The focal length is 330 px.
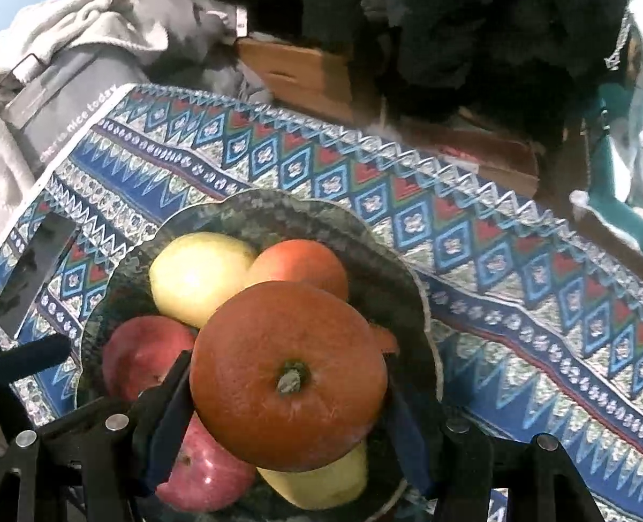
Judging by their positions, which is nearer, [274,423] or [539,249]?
[274,423]

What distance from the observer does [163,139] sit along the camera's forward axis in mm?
322

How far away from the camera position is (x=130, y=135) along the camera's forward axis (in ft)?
1.087

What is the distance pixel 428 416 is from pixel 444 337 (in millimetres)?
133

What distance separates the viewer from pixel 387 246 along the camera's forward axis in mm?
189

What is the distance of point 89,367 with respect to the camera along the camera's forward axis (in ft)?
0.604

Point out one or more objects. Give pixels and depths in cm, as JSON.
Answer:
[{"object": "bowl", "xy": [124, 283], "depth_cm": 21.9}]

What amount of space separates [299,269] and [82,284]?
237mm

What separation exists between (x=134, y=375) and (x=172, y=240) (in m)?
0.103

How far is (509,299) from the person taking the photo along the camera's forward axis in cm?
18.8

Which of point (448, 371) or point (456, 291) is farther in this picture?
point (456, 291)

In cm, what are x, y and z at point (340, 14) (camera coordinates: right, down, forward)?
(3.9, -36.4, 38.8)

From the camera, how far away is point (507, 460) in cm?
6.5

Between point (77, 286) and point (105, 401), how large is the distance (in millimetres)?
218

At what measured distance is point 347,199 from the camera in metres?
0.257

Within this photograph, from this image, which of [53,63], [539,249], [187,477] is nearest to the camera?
[187,477]

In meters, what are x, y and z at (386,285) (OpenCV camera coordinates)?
(0.038, 0.014, 0.190)

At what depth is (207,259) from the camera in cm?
20.1
